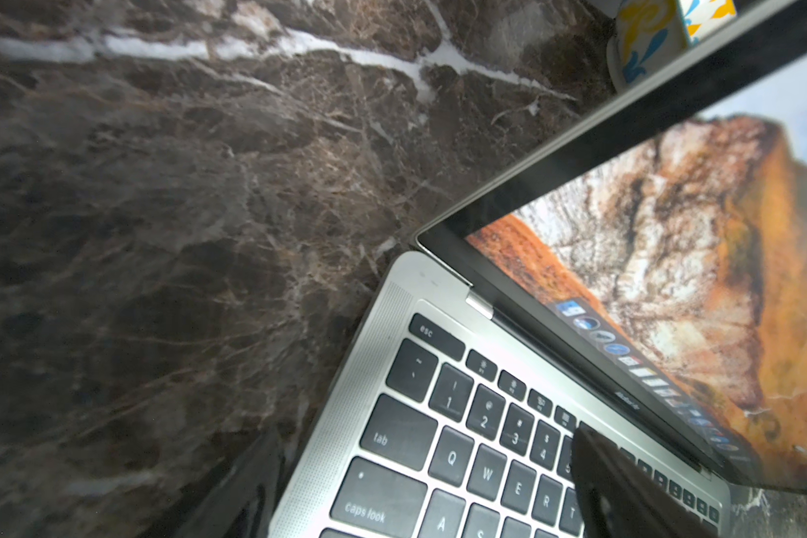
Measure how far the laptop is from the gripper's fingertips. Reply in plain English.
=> I'd put it at 87 mm.
